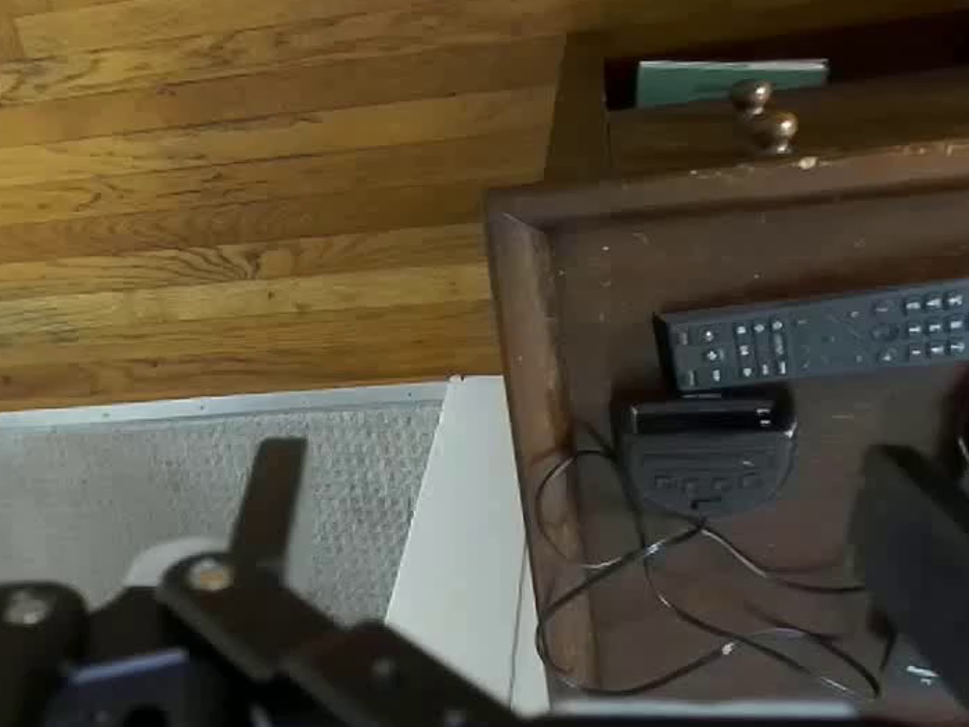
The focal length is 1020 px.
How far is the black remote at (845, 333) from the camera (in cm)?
54.9
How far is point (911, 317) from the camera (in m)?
0.517
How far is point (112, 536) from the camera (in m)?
1.594
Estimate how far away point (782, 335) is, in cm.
53.8
